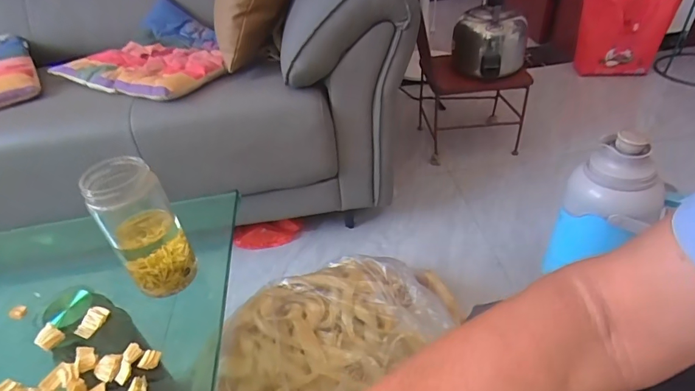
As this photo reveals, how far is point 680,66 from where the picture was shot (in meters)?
2.080

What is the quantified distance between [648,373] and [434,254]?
2.931 feet

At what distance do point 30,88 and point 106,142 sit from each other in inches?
9.57

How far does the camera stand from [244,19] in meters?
0.831

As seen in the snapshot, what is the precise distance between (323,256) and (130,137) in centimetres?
55.6

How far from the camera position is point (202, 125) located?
81.9 centimetres

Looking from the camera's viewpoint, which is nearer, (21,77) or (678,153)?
(21,77)

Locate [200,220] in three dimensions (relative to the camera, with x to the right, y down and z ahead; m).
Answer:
(-0.231, 0.040, 0.651)

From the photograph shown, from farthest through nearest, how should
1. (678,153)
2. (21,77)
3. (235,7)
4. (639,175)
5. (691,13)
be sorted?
(691,13)
(678,153)
(21,77)
(235,7)
(639,175)

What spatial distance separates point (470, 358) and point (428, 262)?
89.7 centimetres

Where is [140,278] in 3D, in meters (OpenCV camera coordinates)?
(-0.224, 0.089, 0.449)

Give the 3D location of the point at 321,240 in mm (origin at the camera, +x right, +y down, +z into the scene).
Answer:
(-74, 126, 1157)

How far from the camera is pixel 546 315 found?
27.0 cm

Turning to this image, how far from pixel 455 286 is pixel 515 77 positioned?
0.745m

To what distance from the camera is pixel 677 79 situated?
2.015m

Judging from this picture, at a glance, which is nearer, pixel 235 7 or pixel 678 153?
pixel 235 7

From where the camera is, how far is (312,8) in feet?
2.834

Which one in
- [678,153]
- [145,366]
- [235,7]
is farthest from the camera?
[678,153]

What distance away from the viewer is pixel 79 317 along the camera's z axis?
1.560 ft

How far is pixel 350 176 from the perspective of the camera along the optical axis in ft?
3.411

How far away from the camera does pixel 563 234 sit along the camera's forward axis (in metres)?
0.837

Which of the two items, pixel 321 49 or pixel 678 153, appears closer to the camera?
pixel 321 49

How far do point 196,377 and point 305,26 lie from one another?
729 millimetres
